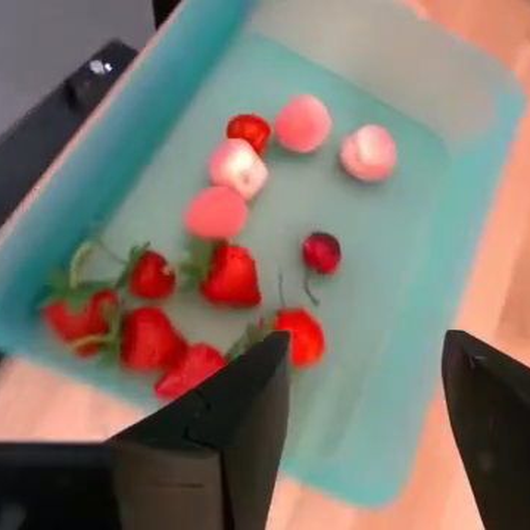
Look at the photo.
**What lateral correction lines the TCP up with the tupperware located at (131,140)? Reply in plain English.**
The left-right offset of the tupperware located at (131,140) with respect to the end effector is 0.110 m left.

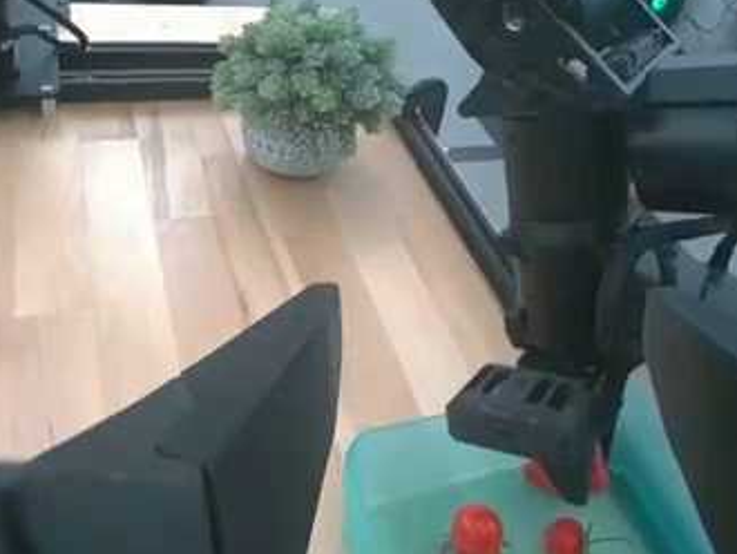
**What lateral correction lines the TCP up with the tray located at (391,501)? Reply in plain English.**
The left-right offset of the tray located at (391,501) with respect to the end effector is 0.022 m left.

